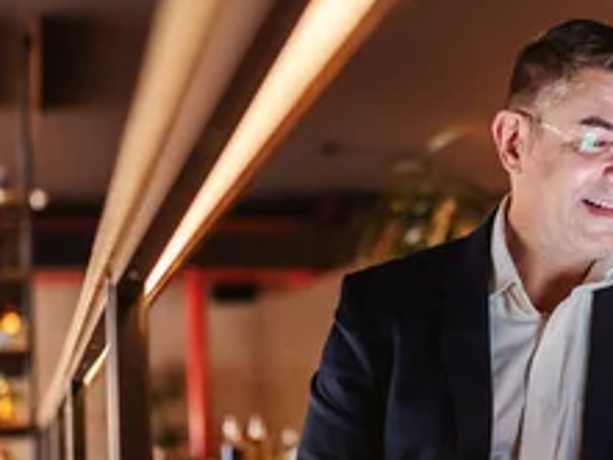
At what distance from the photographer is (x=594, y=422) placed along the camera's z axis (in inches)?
71.2

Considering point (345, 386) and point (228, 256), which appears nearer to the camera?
point (345, 386)

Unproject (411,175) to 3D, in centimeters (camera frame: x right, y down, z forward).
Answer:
(66, -34, 961)

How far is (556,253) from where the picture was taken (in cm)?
188

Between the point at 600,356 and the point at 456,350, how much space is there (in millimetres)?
171

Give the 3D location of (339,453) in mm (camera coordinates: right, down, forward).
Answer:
(41, 273, 1853)

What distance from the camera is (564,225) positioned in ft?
6.10

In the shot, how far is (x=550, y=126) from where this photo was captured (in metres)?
1.86

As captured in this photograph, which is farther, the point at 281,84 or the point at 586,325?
the point at 586,325

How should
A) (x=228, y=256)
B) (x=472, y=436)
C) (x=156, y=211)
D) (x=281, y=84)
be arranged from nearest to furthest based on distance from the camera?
(x=281, y=84), (x=156, y=211), (x=472, y=436), (x=228, y=256)

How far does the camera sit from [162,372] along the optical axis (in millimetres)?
12758

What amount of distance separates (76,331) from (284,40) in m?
1.43

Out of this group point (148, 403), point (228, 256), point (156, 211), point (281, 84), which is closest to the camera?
point (281, 84)

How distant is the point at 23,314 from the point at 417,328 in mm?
5681

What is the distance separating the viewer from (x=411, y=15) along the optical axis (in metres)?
6.89

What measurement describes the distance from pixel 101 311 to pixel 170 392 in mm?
11246

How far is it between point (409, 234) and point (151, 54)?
7.78m

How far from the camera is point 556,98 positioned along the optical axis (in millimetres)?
1859

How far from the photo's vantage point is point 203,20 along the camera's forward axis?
71 cm

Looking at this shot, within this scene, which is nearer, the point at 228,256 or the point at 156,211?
the point at 156,211

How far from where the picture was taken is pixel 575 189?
1.85m

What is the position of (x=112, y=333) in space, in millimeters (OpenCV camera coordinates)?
(-174, 94, 1366)

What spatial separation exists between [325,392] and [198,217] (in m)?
0.86
